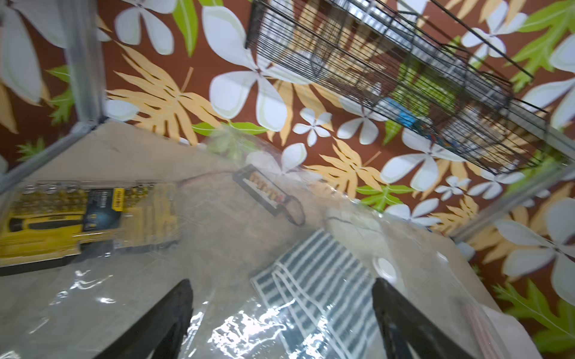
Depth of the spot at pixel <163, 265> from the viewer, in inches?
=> Approximately 12 in.
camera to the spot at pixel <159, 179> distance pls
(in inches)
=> Depth: 16 in.
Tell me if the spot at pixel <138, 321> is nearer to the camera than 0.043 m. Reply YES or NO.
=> NO
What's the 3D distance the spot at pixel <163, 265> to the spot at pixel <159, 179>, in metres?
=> About 0.17 m.
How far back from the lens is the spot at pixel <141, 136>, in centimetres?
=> 46 cm, roughly.
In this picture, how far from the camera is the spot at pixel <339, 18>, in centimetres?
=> About 37 cm from the camera.
